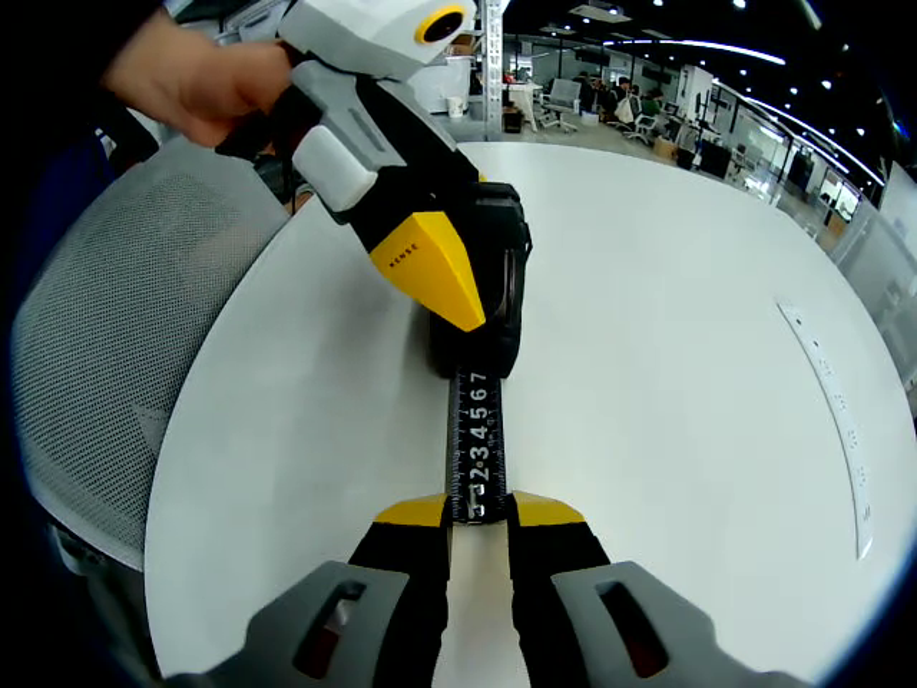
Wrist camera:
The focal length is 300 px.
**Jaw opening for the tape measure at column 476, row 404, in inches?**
0.9

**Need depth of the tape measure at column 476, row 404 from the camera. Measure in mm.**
136

